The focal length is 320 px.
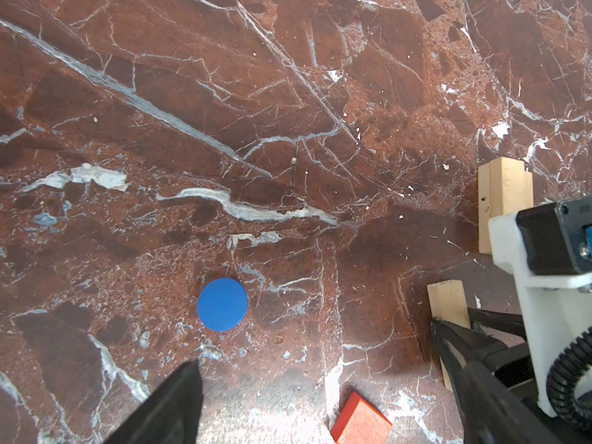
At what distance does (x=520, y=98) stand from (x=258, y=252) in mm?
299

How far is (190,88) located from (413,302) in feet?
0.751

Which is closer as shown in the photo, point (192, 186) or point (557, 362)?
point (557, 362)

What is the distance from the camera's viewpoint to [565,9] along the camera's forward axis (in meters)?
0.324

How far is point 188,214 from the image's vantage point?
0.750 ft

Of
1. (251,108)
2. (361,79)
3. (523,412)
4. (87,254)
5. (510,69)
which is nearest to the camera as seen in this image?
(523,412)

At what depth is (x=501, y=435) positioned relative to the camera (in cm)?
7.0

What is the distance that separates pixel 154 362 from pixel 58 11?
0.742 feet

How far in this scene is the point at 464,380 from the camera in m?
0.089

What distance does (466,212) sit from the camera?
0.269 meters

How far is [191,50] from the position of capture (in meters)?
0.241

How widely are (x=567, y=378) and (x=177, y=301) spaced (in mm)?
217

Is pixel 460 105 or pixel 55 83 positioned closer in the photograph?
pixel 55 83

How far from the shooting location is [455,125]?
0.277 meters

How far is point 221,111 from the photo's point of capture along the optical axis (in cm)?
24.0

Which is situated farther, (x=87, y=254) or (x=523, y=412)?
(x=87, y=254)

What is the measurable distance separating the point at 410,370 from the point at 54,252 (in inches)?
9.95

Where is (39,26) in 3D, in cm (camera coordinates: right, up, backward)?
(-16.7, 12.1, -22.5)

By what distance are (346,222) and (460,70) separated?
18.8 centimetres

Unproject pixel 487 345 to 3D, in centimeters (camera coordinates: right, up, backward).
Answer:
(11.2, -6.7, -17.7)

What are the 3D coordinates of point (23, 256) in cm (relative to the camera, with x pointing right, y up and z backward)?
(-15.8, -1.8, -21.0)

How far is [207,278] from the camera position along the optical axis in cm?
22.6

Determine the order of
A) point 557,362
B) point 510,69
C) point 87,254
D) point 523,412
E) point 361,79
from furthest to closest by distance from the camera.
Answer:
point 510,69
point 361,79
point 87,254
point 557,362
point 523,412
